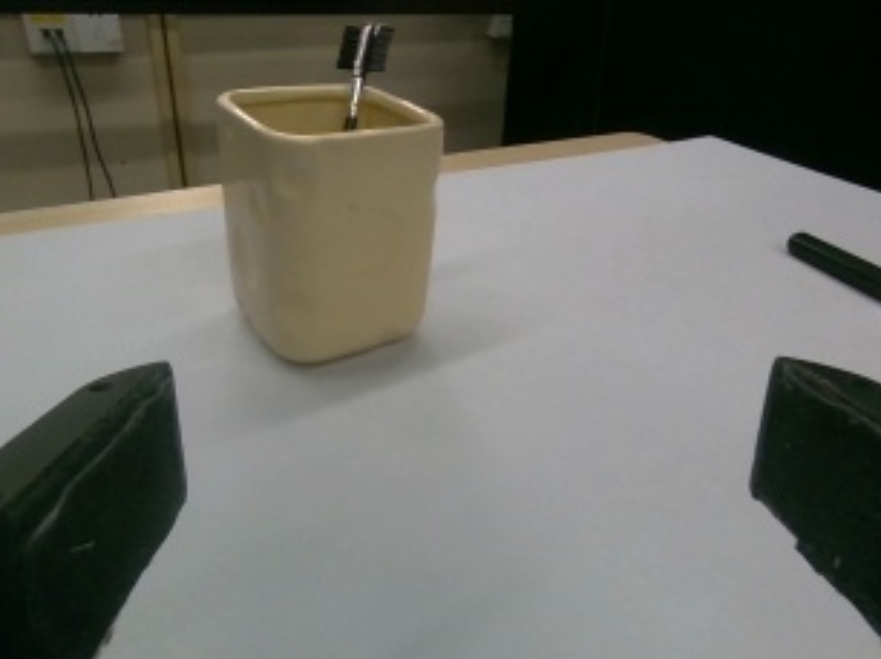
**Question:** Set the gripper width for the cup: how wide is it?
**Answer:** 4 inches

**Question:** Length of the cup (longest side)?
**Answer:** 5 inches

